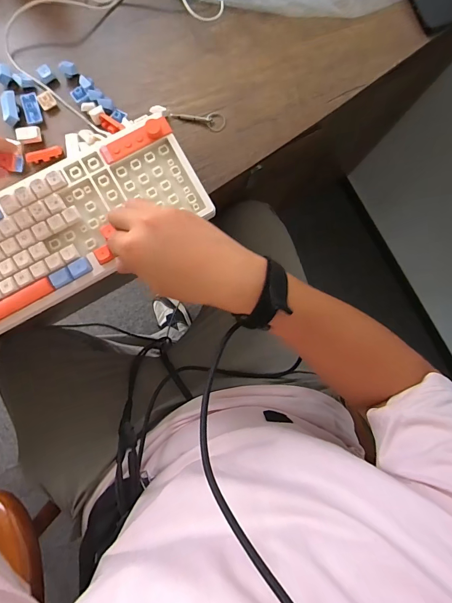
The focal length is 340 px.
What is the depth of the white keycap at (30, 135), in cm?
41.4
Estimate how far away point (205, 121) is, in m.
0.432
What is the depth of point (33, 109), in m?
0.413
